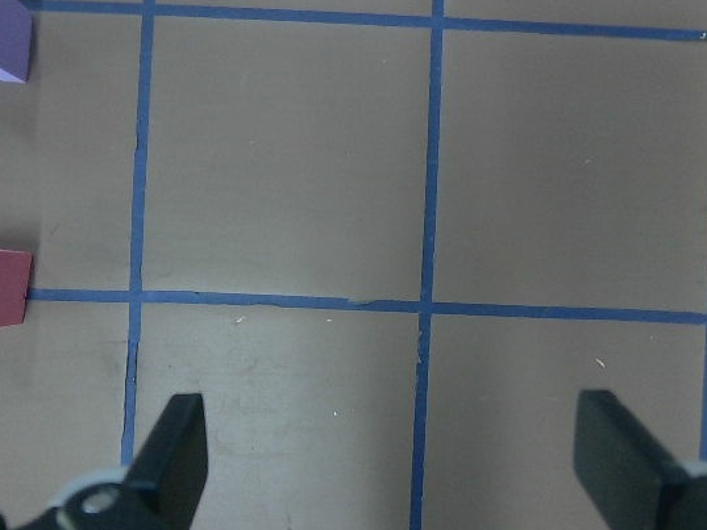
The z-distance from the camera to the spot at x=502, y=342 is 514 mm.
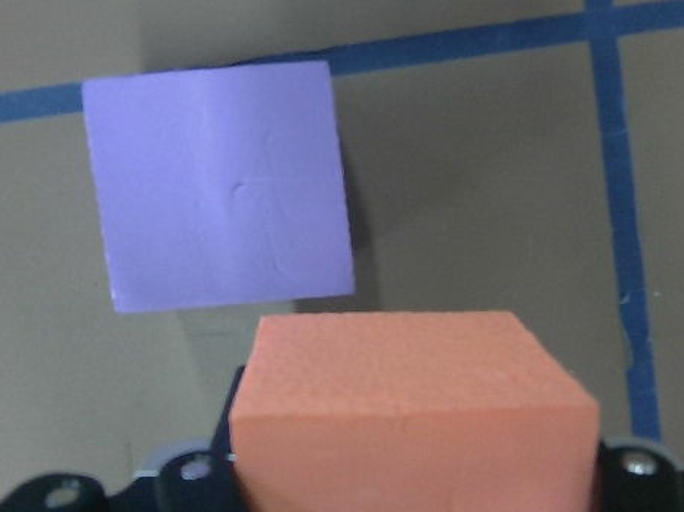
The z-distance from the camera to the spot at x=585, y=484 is 106 mm.
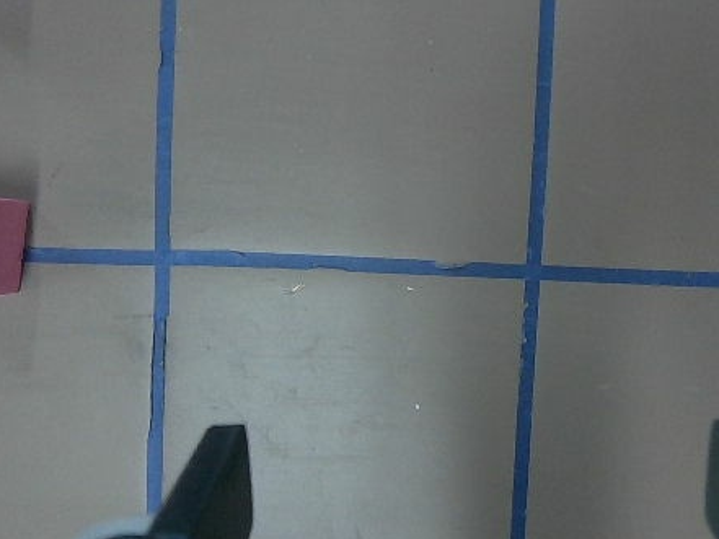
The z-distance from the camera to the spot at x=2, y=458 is 521 mm.
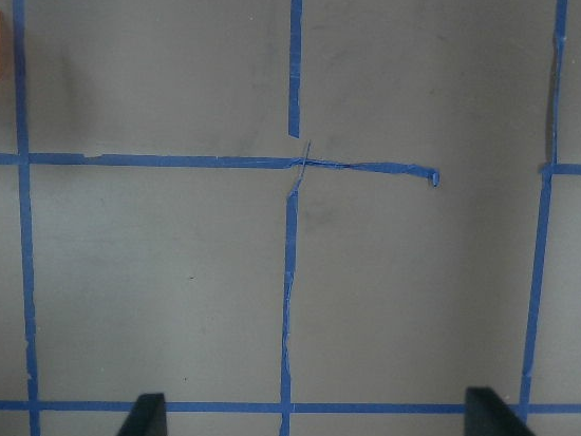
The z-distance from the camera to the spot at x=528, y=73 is 453 mm.
